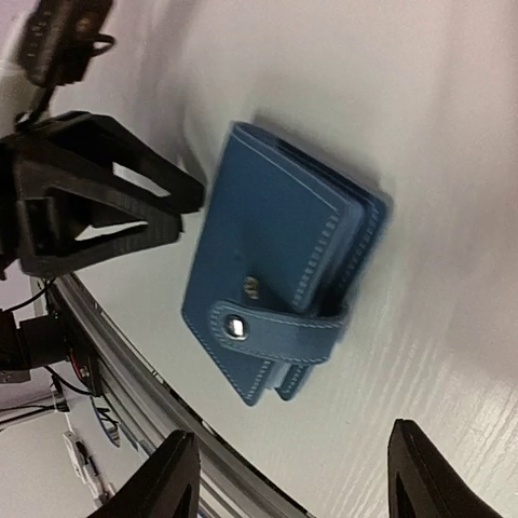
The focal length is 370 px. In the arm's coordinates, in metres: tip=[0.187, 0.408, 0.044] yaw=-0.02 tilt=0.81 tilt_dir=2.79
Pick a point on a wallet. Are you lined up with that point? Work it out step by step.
Wallet: at (290, 232)
Where the gripper would land, going straight down: (389, 371)
Error right in the image ≈ -0.032 m
Error up in the image ≈ 0.052 m
Image right, in the arm's axes = (cos(yaw), sin(yaw)) = (cos(-0.02), sin(-0.02)) = (1.000, -0.020)
Image up, in the arm's axes = (-sin(yaw), cos(yaw)) = (0.020, 1.000)
Move = error right × image right + error up × image up = -0.032 × (1.000, -0.020) + 0.052 × (0.020, 1.000) = (-0.031, 0.053) m
New position = tip + move = (0.187, 0.408) + (-0.031, 0.053) = (0.156, 0.461) m
Length of the move = √((-0.031)² + 0.053²) = 0.061 m
Lined up (within 0.02 m)? 0.061 ≥ 0.02, so no
